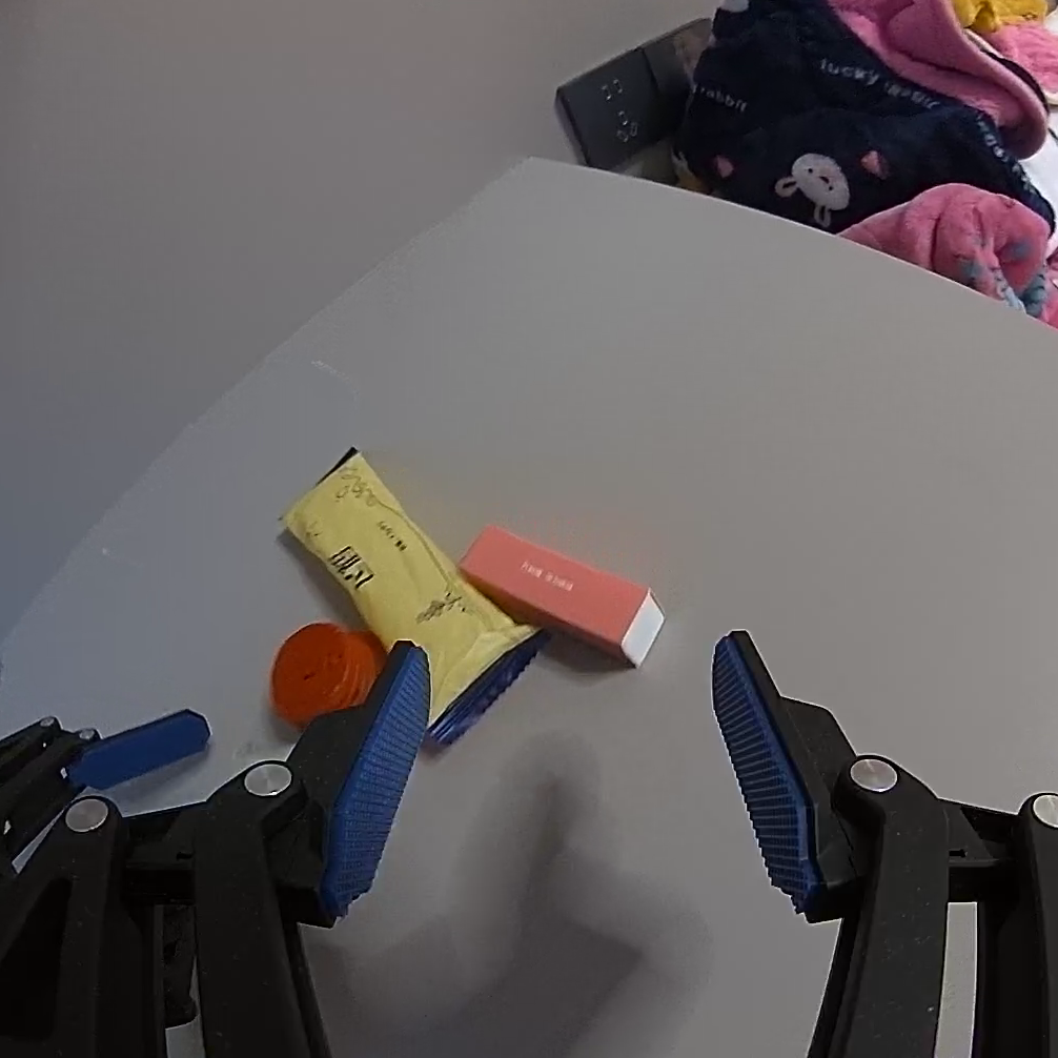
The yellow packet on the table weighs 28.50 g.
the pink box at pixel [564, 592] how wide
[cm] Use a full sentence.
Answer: From the image, the width of the pink box at pixel [564, 592] is estimated at 2.2 centimetres.
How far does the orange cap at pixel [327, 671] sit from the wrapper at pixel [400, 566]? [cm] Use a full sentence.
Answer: A string stretched from the wrapper at pixel [400, 566] to the orange cap at pixel [327, 671] would measure 4.6 centimetres.
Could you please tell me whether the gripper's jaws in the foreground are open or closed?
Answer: The gripper's jaws are open.
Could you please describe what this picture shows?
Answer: A black gripper with blue ridged pads is over a pale table holding a yellow packet, a pink box and a round orange object, with colourful fuzzy fabric items beyond the table's edge.
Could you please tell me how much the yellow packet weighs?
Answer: The yellow packet weighs 28.50 g.
